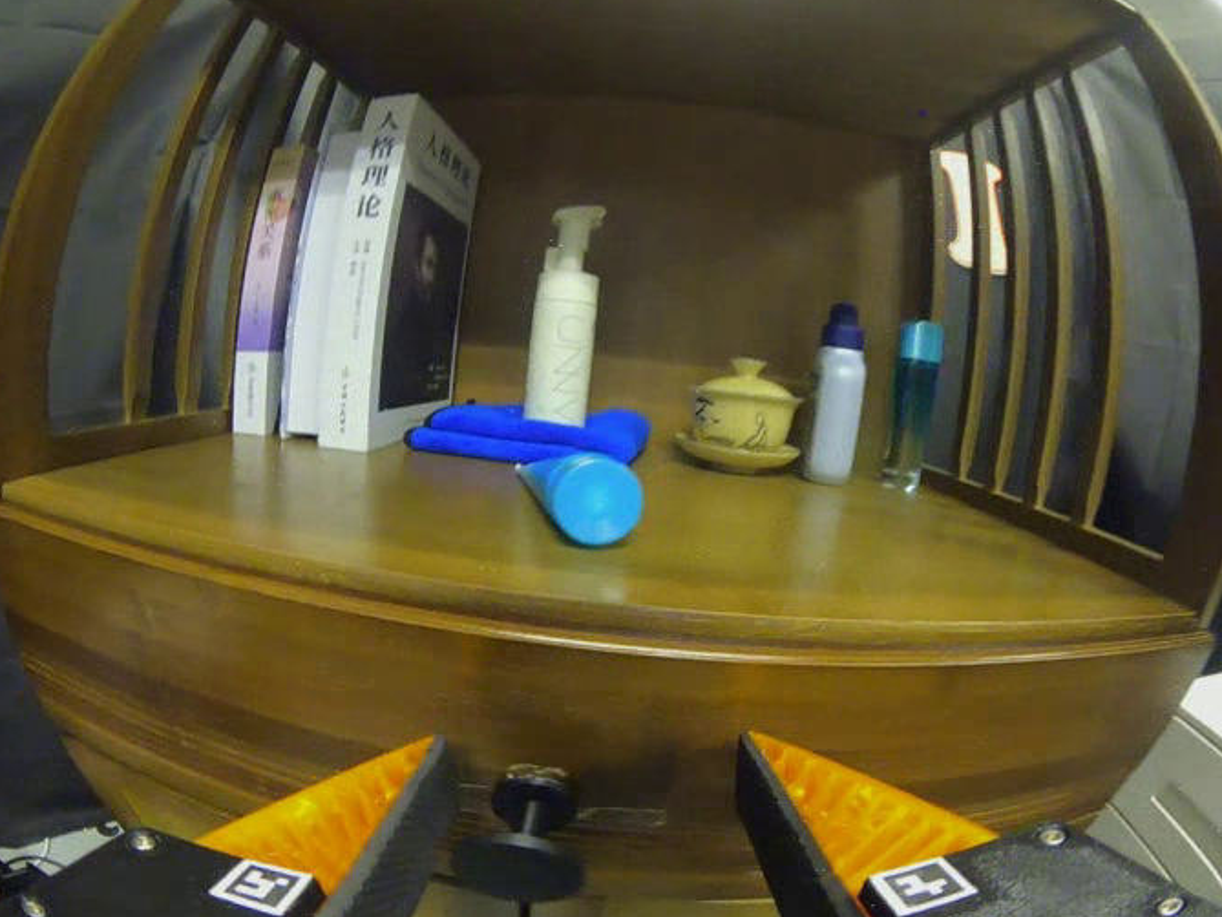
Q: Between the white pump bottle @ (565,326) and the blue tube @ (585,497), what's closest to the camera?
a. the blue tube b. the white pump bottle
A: a
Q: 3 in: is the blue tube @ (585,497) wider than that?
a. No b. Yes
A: a
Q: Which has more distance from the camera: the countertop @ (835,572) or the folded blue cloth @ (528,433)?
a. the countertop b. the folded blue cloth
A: b
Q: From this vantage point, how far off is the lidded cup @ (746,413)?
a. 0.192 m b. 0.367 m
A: b
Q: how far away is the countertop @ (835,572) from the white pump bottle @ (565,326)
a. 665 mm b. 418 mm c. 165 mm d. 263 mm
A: d
